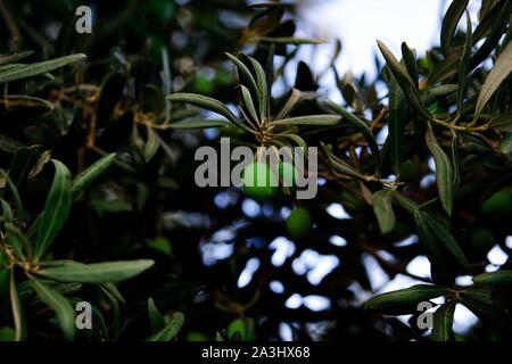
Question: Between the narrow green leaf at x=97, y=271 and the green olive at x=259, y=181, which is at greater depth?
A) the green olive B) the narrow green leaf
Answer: A) the green olive

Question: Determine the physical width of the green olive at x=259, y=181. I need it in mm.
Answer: 18mm

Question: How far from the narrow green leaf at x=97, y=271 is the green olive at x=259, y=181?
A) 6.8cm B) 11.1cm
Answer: B) 11.1cm

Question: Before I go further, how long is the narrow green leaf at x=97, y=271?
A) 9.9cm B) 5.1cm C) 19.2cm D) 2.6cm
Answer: B) 5.1cm

